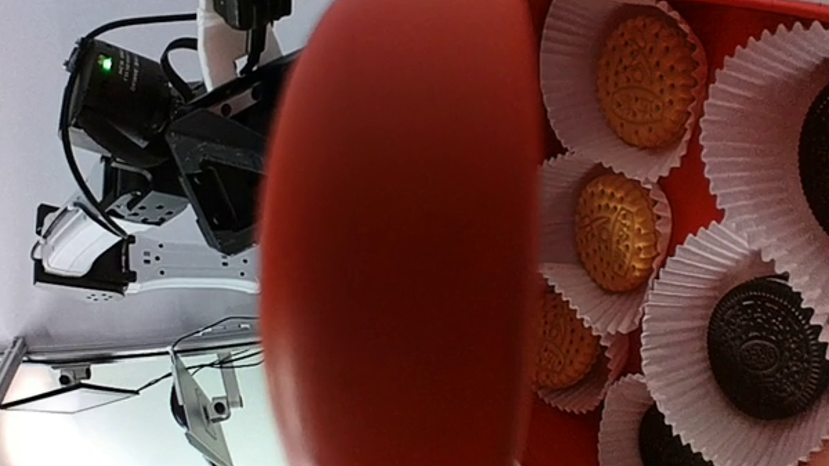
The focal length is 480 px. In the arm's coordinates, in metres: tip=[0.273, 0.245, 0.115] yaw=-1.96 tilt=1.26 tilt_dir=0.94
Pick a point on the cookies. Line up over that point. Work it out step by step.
Cookies: pixel (616, 231)
Spot straight below the gripper: (720, 323)
Gap right in the picture ≈ -0.058 m
Gap up in the picture ≈ 0.014 m
Picture right, in the arm's axes = (cos(yaw), sin(yaw)) = (cos(-1.96), sin(-1.96)) = (-0.379, -0.925)
Picture up, in the arm's axes = (-sin(yaw), cos(yaw)) = (0.925, -0.379)
Move = gap right * picture right + gap up * picture up = -0.058 * (-0.379, -0.925) + 0.014 * (0.925, -0.379) = (0.035, 0.048) m
Goal = tip + move = (0.273, 0.245) + (0.035, 0.048) = (0.308, 0.293) m
Length of the move = sqrt(0.035^2 + 0.048^2) = 0.059 m
Lined up before the move (within 0.02 m)? 0.059 >= 0.02, so no
